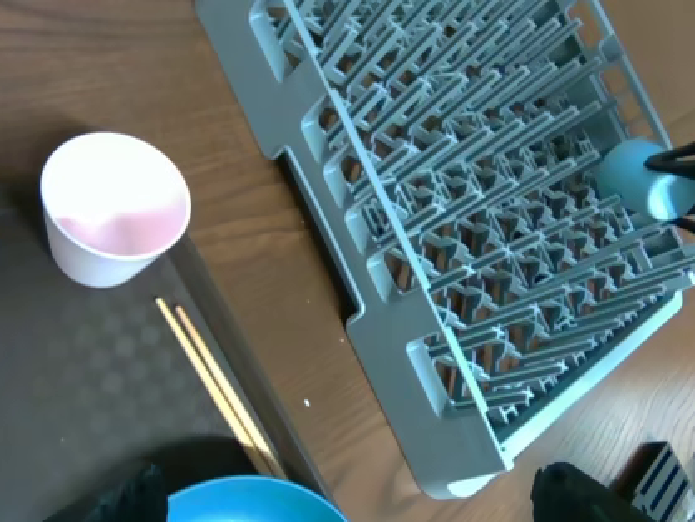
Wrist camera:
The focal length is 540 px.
The axial distance from the jaws to the black tray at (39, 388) is 194 millimeters.
The arm's lateral step to align the jaws with the black tray is 189 millimeters to the left.
